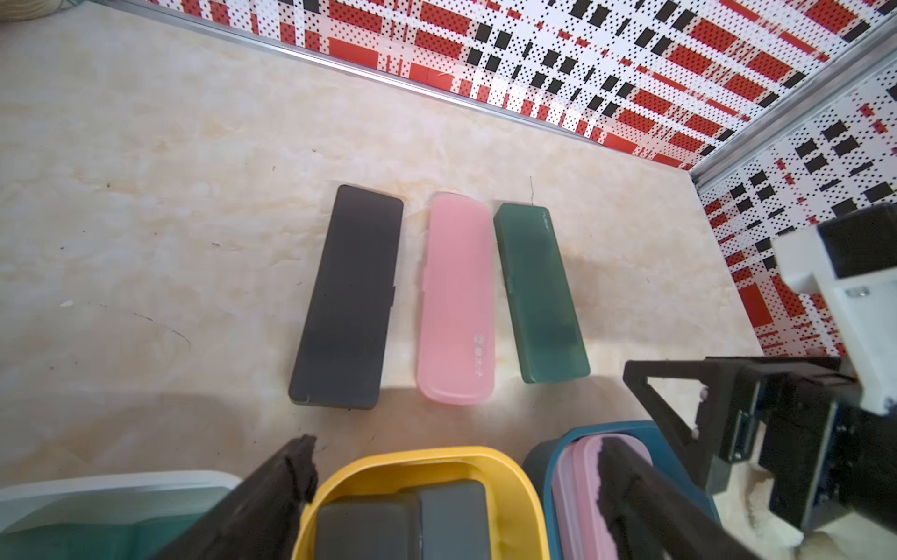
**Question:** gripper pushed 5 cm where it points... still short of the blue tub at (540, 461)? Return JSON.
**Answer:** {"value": true}

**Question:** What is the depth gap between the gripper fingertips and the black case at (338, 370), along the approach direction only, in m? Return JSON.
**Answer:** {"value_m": 0.129}

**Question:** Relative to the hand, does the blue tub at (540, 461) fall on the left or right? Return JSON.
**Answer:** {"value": "right"}

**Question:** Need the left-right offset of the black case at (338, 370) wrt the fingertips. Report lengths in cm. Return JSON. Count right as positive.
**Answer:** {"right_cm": -9.1}

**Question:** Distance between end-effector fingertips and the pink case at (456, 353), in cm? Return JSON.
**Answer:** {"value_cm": 20.1}

